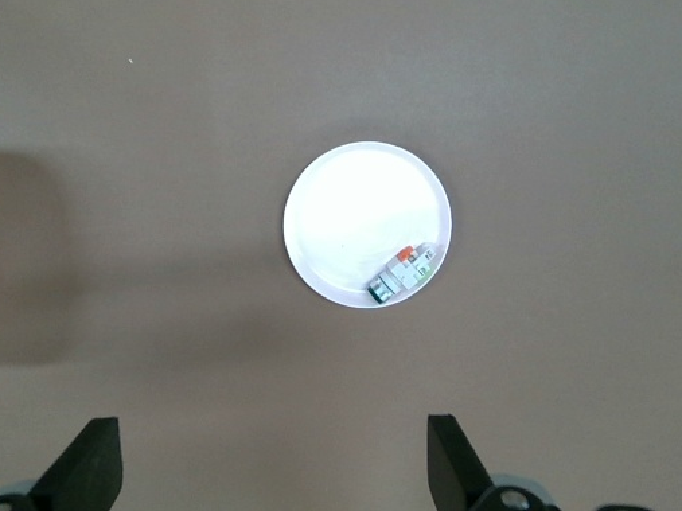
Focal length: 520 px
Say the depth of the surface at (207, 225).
About 23.1 inches
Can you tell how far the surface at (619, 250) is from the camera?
About 23.9 inches
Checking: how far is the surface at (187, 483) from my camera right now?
About 25.1 inches
